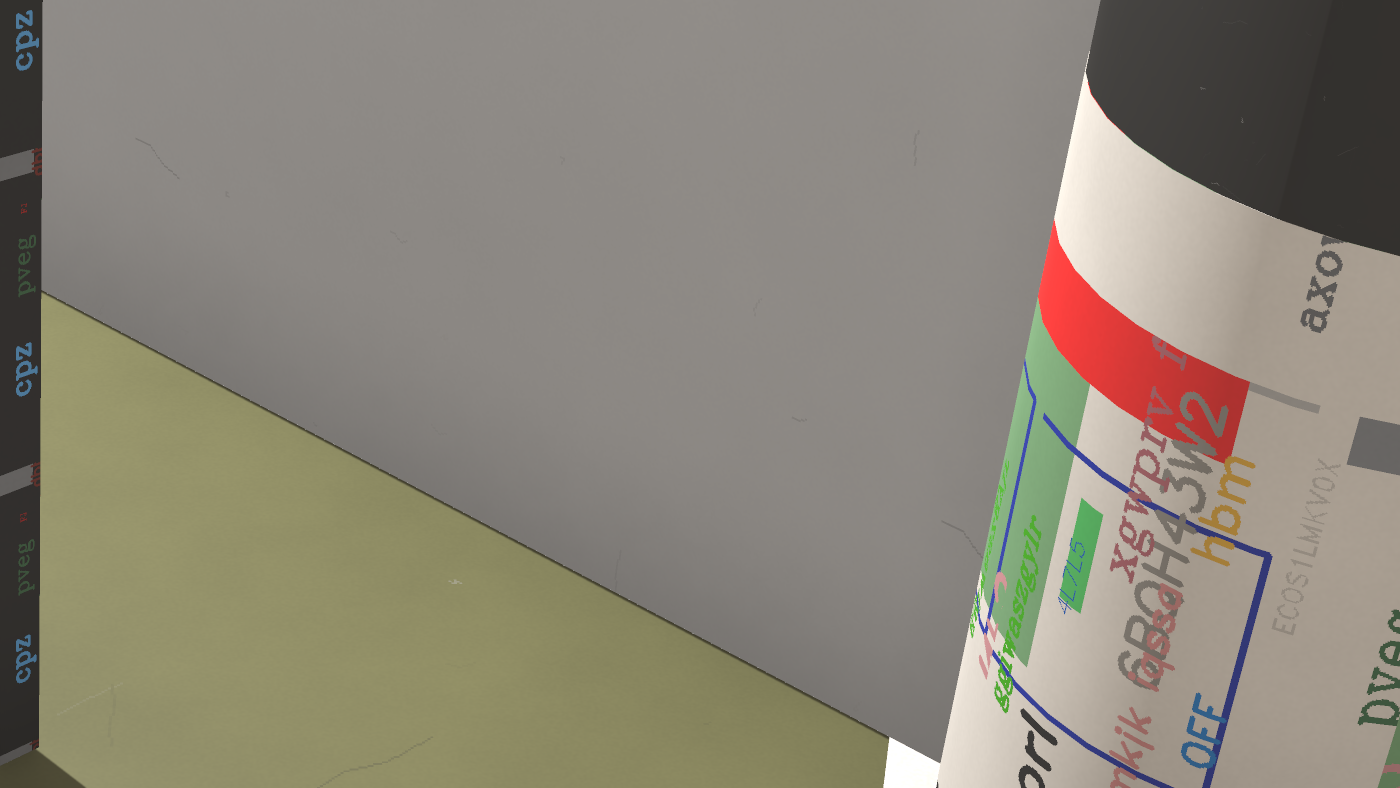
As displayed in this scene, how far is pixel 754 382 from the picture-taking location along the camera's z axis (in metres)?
0.468

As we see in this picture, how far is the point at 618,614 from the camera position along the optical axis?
501 mm

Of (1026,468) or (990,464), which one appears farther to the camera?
(990,464)

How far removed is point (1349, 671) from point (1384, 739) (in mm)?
12

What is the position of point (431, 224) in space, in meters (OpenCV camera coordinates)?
(-0.051, -0.032, 0.504)

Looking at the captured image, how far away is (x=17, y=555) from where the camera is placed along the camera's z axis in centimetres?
42.1

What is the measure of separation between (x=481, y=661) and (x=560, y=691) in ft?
0.053

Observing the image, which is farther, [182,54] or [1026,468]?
[182,54]

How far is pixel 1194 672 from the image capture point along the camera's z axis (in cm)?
33.9

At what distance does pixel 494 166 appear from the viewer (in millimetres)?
489

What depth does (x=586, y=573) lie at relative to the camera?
509 millimetres

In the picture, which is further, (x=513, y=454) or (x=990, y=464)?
(x=513, y=454)

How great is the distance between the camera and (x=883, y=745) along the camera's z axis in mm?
475

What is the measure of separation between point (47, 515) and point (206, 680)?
6.1 cm

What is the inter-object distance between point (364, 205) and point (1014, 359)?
14.5 centimetres

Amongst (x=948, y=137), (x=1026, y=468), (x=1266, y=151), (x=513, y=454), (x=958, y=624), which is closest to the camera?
(x=1266, y=151)

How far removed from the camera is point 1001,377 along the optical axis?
0.435m

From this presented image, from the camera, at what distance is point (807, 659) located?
1.581 feet

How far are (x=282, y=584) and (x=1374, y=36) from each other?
0.863 ft

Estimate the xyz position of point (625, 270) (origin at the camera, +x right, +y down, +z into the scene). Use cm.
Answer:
(-1.3, -2.2, 47.8)

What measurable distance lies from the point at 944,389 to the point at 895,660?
0.055 metres

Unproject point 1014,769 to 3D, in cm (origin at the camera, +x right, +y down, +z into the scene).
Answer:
(4.4, 5.2, 36.7)

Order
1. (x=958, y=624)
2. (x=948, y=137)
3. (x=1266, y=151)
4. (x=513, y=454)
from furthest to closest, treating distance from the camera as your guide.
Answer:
(x=513, y=454) → (x=958, y=624) → (x=948, y=137) → (x=1266, y=151)
